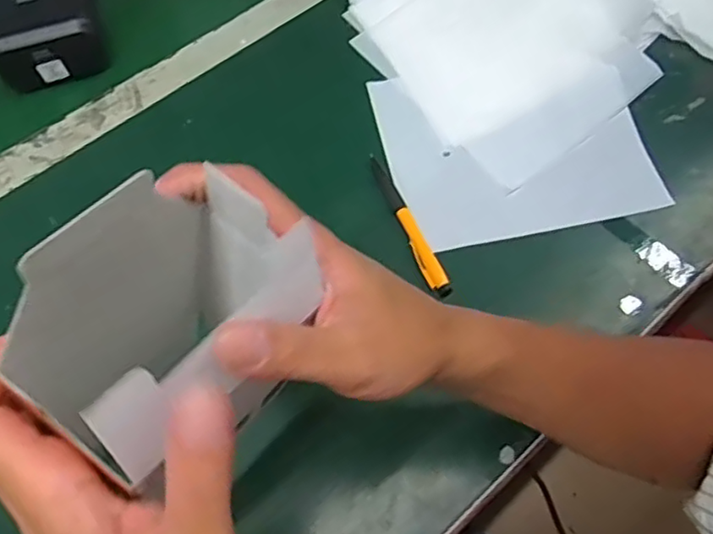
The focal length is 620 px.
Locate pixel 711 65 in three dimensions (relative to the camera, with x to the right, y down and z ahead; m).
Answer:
(0.301, -0.171, 0.528)

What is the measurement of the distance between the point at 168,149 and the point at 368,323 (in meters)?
0.332

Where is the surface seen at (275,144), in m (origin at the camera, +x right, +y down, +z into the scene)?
(-0.065, -0.098, 0.497)

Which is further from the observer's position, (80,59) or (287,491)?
(287,491)

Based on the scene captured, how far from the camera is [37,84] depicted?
20.84 inches

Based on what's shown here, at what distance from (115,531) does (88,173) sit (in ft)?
1.189

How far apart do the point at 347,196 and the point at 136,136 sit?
7.13 inches

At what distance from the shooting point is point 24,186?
0.484 metres

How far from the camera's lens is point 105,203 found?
19.8 centimetres

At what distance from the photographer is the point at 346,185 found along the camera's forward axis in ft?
1.566

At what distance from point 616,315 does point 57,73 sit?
0.486 metres

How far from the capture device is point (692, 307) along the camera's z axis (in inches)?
54.08

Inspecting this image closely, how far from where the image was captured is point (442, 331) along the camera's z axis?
26.1 cm

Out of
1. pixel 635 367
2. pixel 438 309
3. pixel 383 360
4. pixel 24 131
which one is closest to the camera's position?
pixel 383 360

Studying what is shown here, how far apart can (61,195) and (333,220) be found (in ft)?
0.706

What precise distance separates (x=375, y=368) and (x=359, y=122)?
1.014 ft

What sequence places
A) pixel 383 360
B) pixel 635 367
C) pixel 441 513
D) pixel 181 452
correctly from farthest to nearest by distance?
pixel 441 513 > pixel 635 367 > pixel 383 360 > pixel 181 452

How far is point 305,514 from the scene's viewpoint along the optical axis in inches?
25.96

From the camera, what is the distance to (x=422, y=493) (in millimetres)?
382

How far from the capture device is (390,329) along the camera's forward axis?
9.58 inches

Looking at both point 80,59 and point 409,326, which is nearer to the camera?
point 409,326

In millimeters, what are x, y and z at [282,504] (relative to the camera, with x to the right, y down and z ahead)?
(-78, 251, 657)

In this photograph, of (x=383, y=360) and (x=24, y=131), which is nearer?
(x=383, y=360)
